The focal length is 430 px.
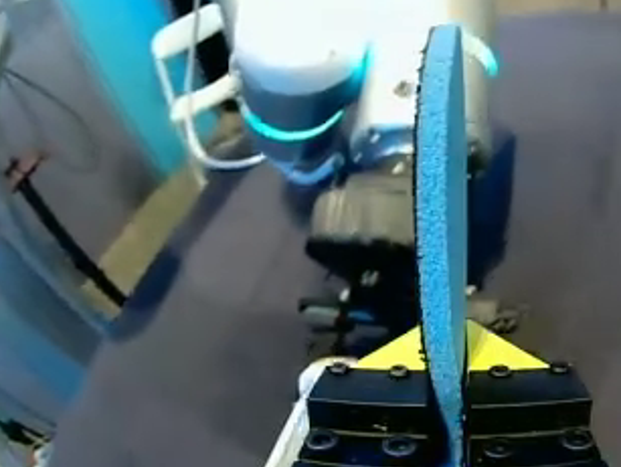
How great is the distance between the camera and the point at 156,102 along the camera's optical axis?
2447 mm

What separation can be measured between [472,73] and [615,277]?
0.610 ft

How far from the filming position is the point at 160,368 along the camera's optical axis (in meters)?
0.405

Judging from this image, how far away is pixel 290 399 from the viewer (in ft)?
1.059

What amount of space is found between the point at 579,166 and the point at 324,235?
28.0 centimetres

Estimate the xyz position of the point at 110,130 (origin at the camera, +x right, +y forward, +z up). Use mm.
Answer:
(-1204, 2247, 520)

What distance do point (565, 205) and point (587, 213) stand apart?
22 millimetres

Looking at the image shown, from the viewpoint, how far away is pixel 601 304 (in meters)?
0.249

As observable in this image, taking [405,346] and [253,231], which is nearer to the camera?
[405,346]

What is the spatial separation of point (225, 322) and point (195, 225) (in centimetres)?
18.1

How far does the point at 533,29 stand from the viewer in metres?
0.545

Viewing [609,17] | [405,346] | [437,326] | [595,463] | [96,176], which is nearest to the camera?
[595,463]

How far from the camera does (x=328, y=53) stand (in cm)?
29.1

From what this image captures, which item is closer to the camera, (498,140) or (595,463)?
(595,463)

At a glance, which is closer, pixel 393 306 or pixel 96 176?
pixel 393 306

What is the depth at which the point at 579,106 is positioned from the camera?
38.6 cm

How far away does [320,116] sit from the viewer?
340 millimetres

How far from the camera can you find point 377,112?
25.9 cm

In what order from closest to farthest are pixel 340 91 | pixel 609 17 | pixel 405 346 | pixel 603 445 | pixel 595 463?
1. pixel 595 463
2. pixel 405 346
3. pixel 603 445
4. pixel 340 91
5. pixel 609 17

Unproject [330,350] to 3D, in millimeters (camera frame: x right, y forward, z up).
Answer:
(9, 262, -73)

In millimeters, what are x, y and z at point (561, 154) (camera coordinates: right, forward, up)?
(240, 355, 74)

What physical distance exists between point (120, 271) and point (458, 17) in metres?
2.150
